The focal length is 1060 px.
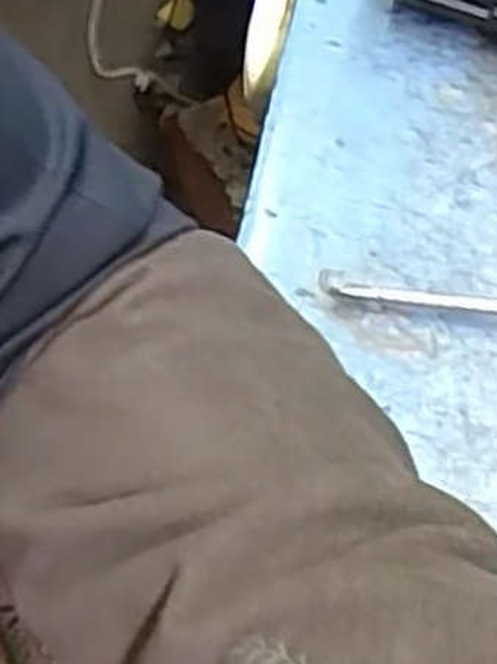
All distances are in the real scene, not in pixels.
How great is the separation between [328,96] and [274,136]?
2.9cm

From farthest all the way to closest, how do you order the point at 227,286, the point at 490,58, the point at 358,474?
the point at 490,58
the point at 227,286
the point at 358,474

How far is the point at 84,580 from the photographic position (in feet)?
0.891

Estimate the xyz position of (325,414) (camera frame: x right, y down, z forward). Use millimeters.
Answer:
(21, 22, 286)

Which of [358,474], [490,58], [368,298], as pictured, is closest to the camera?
[358,474]

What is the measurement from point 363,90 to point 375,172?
4.0cm

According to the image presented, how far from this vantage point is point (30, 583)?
0.948ft

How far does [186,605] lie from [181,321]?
0.262 ft

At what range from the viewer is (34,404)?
0.295 m

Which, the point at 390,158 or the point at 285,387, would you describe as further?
the point at 390,158

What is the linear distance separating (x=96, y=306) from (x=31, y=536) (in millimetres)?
63

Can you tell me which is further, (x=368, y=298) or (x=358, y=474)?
(x=368, y=298)

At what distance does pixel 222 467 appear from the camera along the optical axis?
26.4 cm

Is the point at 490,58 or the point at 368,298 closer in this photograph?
the point at 368,298

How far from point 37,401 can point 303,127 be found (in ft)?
0.588

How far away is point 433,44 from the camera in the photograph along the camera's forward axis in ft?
1.440

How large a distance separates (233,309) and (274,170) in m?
0.128

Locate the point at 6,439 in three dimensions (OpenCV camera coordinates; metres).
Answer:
(-0.067, 0.030, 0.300)

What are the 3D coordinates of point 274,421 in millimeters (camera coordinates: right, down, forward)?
(7, 24, 277)

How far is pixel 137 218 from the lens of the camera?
31.0 cm

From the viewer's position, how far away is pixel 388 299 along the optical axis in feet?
1.246

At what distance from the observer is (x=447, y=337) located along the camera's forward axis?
0.379 m

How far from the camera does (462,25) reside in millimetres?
437
